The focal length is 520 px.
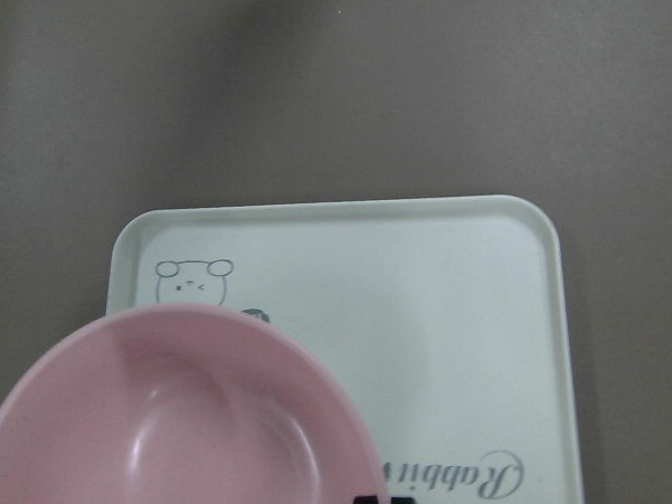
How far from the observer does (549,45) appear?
0.356 meters

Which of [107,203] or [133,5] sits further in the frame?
[133,5]

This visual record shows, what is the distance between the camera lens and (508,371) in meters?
0.320

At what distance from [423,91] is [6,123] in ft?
1.155

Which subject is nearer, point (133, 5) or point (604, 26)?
point (604, 26)

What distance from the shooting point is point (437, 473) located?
1.041 feet

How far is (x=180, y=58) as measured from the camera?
41.8cm

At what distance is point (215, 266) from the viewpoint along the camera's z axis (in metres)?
0.374

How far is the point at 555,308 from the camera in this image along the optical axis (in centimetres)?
32.0

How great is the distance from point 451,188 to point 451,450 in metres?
0.169

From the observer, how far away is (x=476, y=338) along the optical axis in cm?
32.8

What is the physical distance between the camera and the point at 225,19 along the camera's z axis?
16.38 inches

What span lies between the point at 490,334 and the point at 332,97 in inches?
7.97

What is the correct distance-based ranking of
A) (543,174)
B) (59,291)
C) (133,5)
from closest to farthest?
(543,174), (59,291), (133,5)

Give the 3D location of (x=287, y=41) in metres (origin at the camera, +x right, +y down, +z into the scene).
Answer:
(-0.037, -0.163, 0.400)

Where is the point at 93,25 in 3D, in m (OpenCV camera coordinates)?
(-0.209, -0.195, 0.443)

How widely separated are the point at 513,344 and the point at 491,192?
0.100 m

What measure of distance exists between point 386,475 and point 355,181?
19.5 centimetres

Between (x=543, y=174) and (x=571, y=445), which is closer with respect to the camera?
(x=571, y=445)

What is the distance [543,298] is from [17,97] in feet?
1.486

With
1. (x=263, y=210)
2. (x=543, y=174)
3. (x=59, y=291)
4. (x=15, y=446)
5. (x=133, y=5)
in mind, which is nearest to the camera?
(x=15, y=446)

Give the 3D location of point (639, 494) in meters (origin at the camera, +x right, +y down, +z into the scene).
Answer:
(0.173, 0.139, 0.294)

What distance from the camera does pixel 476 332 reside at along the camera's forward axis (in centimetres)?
32.9
